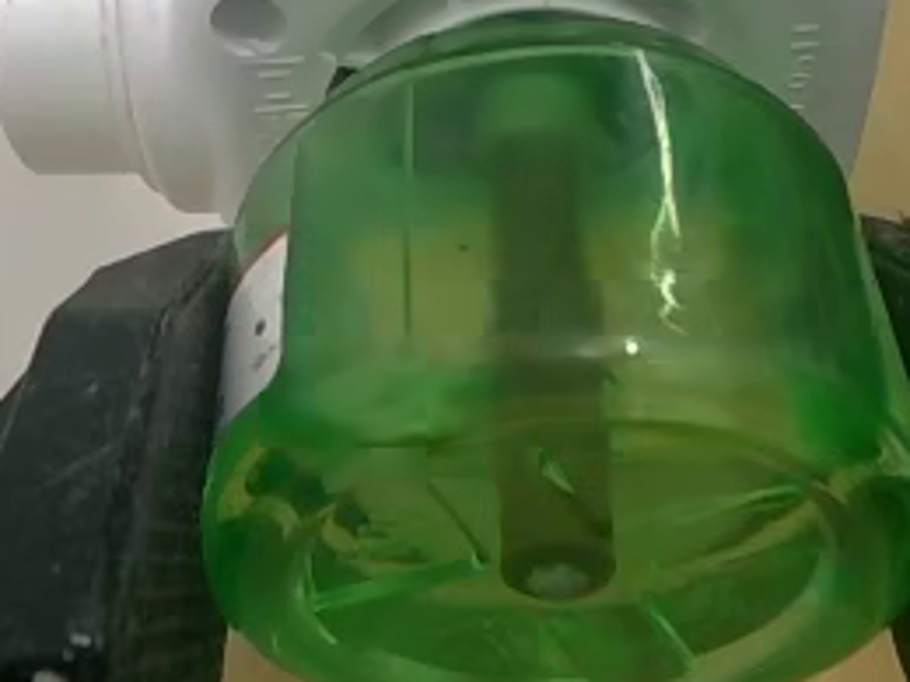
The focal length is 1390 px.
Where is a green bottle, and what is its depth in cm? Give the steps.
Location: (572, 463)
Edges: (225, 370), (901, 370)
Span in the image = 901 − 225 = 676 px
Physical span ≈ 3.6 cm
Depth = focal length × physical span ÷ span in the image = 1390 × 3.6 ÷ 676 = 7.4 cm
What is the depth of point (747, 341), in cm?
6.9
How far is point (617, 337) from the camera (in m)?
0.067
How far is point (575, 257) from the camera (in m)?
0.069
